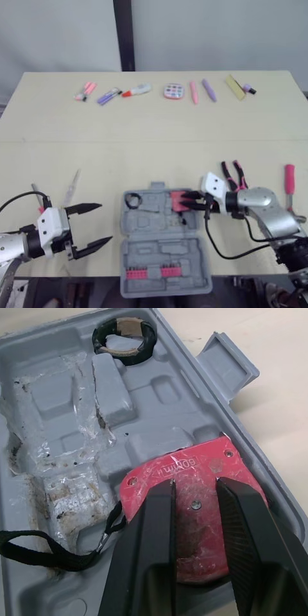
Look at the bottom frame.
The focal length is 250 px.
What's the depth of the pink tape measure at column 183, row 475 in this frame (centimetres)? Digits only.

10.8

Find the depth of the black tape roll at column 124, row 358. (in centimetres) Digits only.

16.8

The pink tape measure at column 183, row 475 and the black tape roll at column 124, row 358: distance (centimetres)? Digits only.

10.1

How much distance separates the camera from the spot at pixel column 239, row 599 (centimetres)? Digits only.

6.9

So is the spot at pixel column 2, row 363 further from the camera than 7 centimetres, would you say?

Yes.

